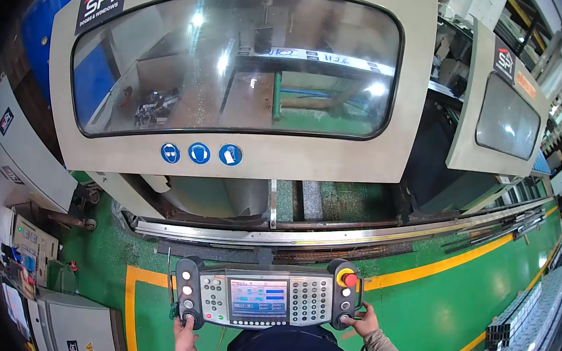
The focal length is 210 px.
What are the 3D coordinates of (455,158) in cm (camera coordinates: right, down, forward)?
(55.2, -5.5, 48.8)

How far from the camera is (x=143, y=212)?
2.975 feet

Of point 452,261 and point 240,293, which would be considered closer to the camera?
point 240,293

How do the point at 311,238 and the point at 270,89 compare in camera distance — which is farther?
the point at 311,238

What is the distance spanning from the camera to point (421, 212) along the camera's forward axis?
3.597 ft

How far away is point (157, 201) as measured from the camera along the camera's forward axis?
1010mm

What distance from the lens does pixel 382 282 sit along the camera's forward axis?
138.3 centimetres

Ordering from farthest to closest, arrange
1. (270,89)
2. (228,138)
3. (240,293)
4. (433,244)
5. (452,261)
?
(433,244)
(452,261)
(270,89)
(240,293)
(228,138)

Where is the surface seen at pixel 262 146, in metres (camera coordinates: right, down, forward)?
(-0.034, -0.054, 0.392)

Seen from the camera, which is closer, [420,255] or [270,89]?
[270,89]

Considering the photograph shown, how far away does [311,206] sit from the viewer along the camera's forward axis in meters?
1.536

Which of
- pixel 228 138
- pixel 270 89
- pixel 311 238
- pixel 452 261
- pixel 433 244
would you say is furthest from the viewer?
pixel 433 244

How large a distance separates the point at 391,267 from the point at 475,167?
4.157ft

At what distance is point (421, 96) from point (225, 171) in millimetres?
439

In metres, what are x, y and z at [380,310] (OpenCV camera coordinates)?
(0.766, 1.082, 1.256)

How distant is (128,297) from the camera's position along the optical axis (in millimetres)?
1199

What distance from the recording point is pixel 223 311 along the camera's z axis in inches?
19.64

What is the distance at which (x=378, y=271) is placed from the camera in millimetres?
1423

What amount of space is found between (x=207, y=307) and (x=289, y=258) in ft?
2.733

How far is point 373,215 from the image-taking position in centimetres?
176.2

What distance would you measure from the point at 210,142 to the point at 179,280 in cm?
41.4

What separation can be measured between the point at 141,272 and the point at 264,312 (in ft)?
4.814

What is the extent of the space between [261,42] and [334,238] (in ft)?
3.252
